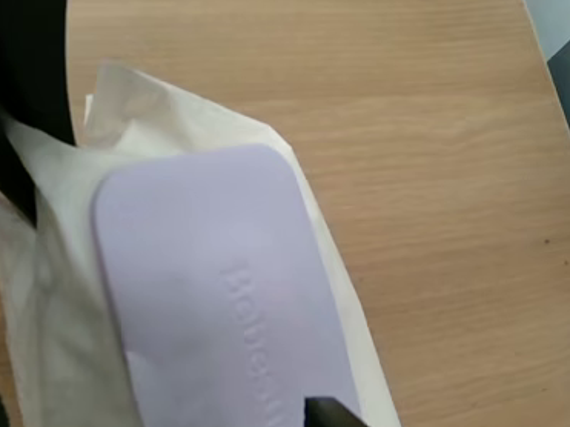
How far away from the viewer does the spot at (16,2) sit in cm? Number only.
12.8

What's the z-distance of the spot at (88,191) from the camera in cm? Number only.
14.7

From the camera's point of view, which is nearer: the spot at (394,358) or the spot at (561,169)?
spot at (394,358)

Estimate the distance between the camera and the spot at (63,390). Measure in cm. Number only.
14.3

the depth at the spot at (344,125) in cm? Number only.
30.7

I'd like the distance from the camera to the spot at (17,37). Measure in cm. Number only.
13.3

